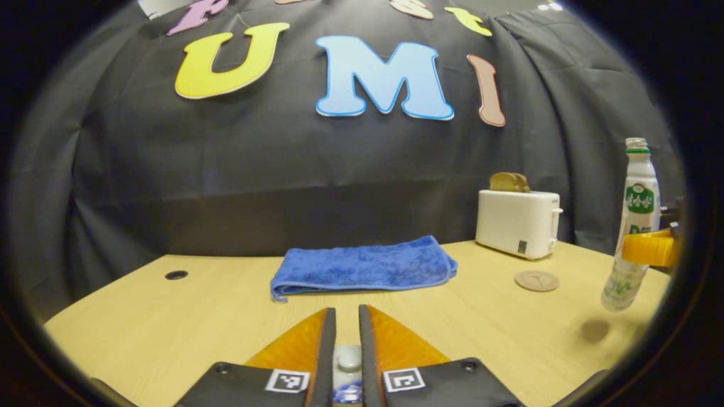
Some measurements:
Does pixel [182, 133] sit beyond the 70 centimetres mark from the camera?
nope

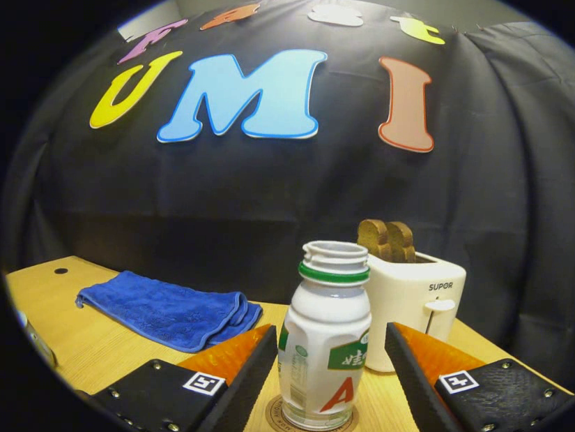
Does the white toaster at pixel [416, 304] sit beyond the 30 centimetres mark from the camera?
nope

